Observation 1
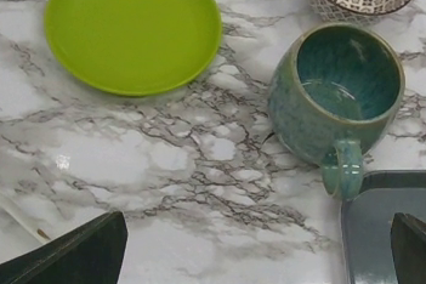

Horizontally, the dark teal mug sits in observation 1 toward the right.
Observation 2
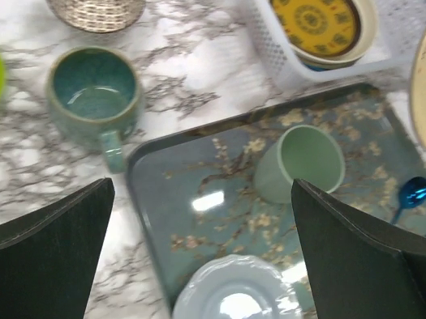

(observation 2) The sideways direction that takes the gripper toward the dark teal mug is left.
